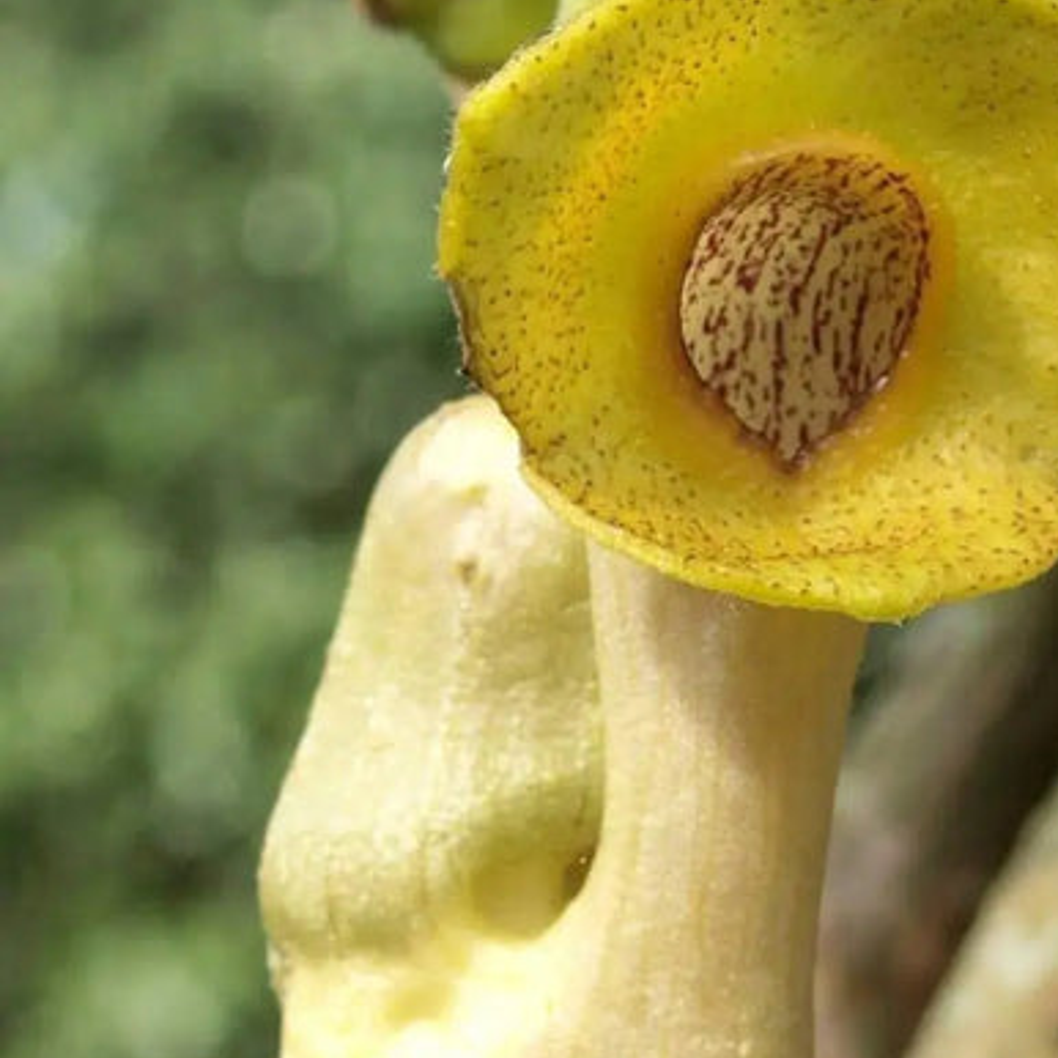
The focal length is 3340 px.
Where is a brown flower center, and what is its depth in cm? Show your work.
Position in the image: (804, 294)
Edges: (757, 437), (851, 154)
Size in the image = sqrt((851 - 757)^2 + (437 - 154)^2) = 298 px
True size ≈ 1.3 cm
Distance = focal length * true size / size in the image = 3340 * 1.3 / 298 = 14.6 cm
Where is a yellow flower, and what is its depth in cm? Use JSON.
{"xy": [834, 269], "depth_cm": 14.5}
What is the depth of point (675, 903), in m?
0.15
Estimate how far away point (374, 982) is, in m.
0.15
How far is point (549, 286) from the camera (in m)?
0.13
